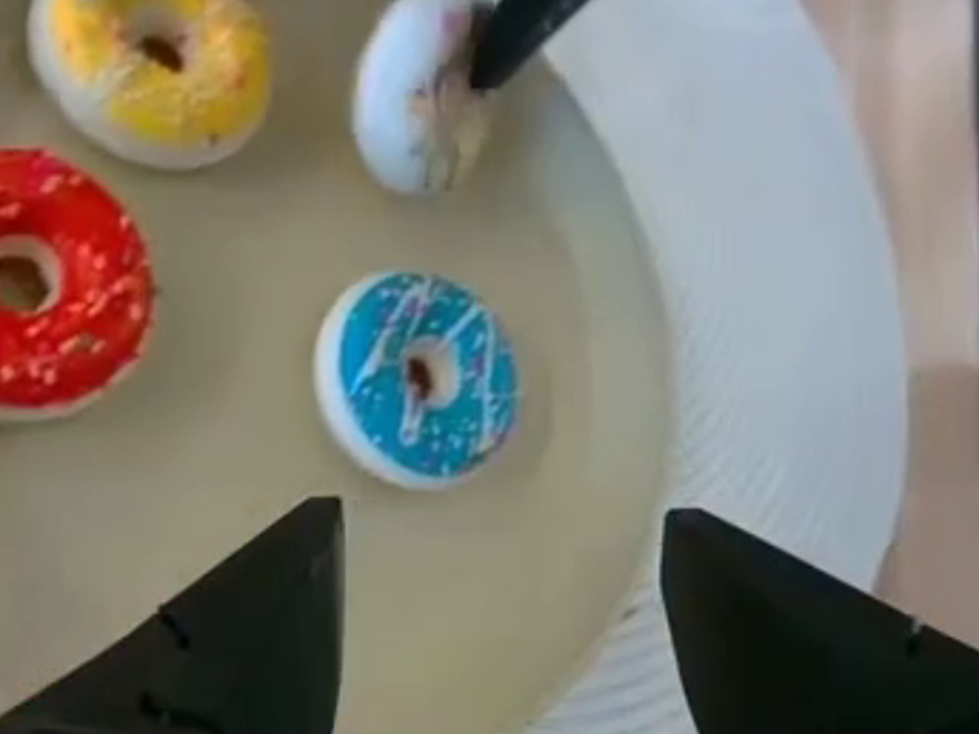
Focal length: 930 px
**Question:** Viewed from the camera, which direction does the red donut located at [4, 281] move if it trades places with the yellow donut located at [152, 49]: right or left?
**Answer:** Right.

**Question:** If I drag the yellow donut located at [152, 49] straight toward the blue donut located at [423, 375], which way does it move in the image, left or right?
**Answer:** Right.

**Question:** If the blue donut located at [423, 375] drifted to the left in the image, would it gain clearance from the red donut located at [4, 281]?
**Answer:** No.

